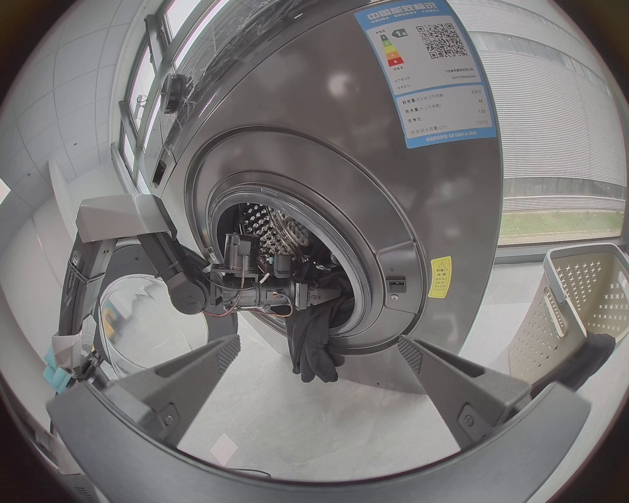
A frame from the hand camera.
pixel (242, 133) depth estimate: 14.7 cm
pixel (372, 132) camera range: 10.3 cm
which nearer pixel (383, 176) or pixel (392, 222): pixel (383, 176)
